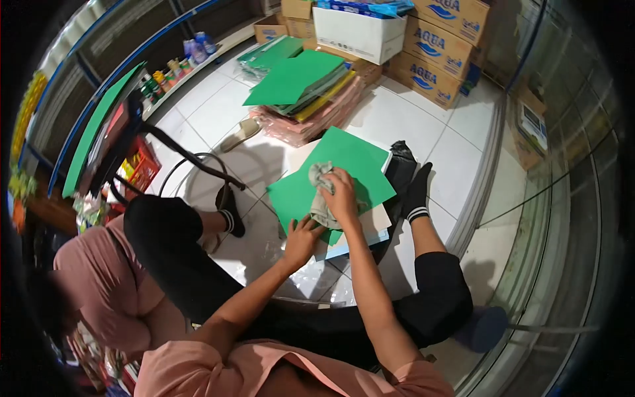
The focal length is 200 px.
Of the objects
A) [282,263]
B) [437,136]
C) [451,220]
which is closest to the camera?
[282,263]

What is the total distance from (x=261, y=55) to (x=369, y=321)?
117.6cm

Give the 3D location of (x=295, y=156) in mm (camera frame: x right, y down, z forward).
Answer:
(-97, -132, 804)

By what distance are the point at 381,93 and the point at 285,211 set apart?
0.731 m

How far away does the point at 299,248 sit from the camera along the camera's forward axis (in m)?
0.447

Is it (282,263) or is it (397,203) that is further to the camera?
(397,203)

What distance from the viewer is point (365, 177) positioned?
22.79 inches

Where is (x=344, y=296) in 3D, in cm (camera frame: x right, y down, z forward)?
(7.5, 33.1, 56.9)

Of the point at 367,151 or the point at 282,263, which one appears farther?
the point at 367,151

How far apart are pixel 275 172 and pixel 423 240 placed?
577 millimetres

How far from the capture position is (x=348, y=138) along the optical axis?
2.094 feet

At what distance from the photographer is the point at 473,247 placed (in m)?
0.447

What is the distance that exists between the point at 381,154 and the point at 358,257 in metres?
0.348

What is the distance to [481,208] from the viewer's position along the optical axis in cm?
48.3

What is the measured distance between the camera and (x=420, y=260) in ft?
1.614

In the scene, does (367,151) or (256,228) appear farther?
(256,228)

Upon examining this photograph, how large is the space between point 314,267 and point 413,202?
0.382 meters

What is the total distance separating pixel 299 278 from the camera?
2.007ft

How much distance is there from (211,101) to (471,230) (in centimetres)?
141.9

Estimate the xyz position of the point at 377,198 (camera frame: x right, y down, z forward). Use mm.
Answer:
(160, 25, 553)

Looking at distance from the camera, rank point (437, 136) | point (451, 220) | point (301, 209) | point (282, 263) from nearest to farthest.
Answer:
point (282, 263) → point (301, 209) → point (451, 220) → point (437, 136)

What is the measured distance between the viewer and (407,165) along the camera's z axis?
26.38 inches

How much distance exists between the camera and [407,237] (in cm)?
58.9
